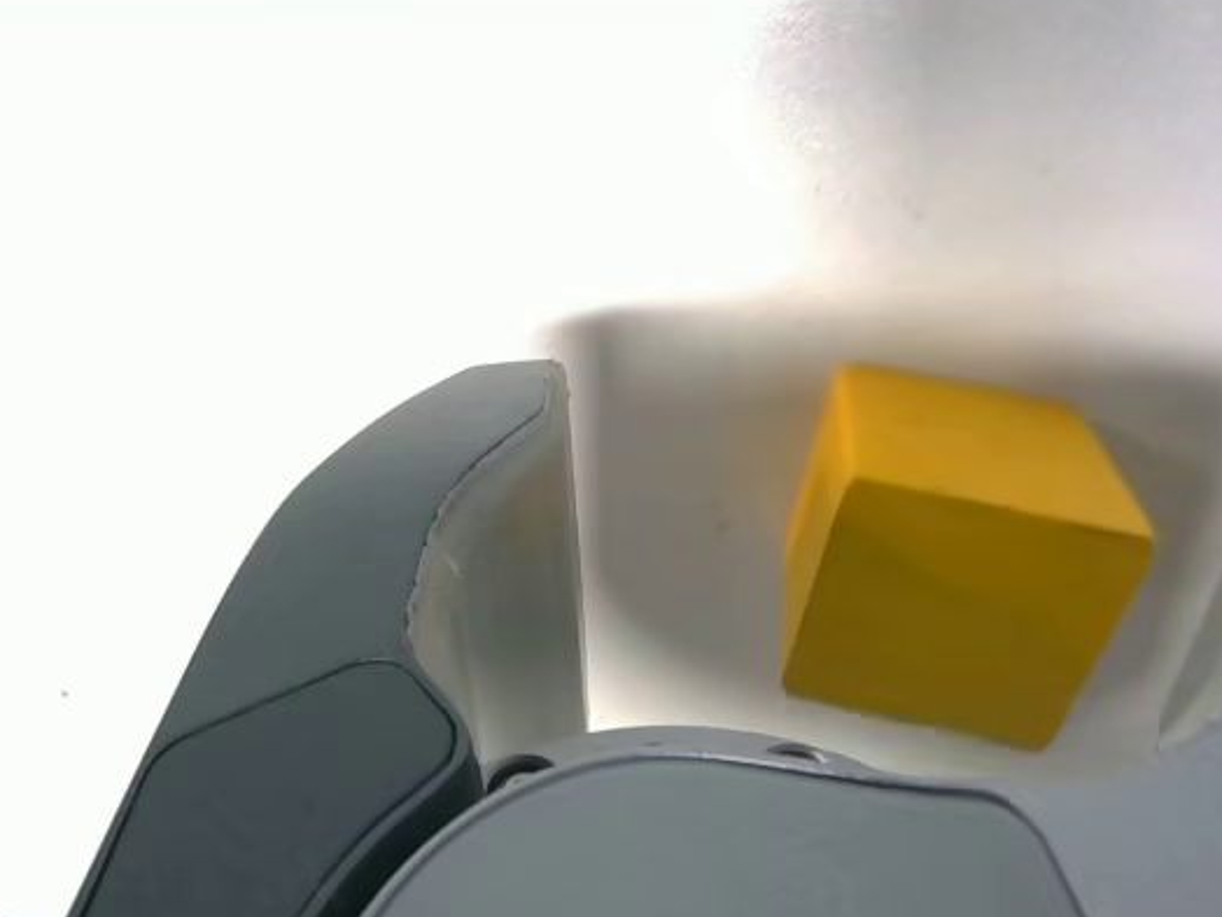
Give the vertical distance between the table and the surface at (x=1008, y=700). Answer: about 44 millimeters
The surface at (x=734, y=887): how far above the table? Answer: about 110 millimeters
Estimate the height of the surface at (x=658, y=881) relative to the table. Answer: about 110 millimeters
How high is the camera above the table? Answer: about 145 millimeters
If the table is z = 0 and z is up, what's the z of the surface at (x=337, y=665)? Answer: about 95 millimeters
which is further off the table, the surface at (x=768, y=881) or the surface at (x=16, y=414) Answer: the surface at (x=768, y=881)
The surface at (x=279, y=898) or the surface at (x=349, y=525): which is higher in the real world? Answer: the surface at (x=279, y=898)
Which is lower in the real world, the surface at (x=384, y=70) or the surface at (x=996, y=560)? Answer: the surface at (x=384, y=70)
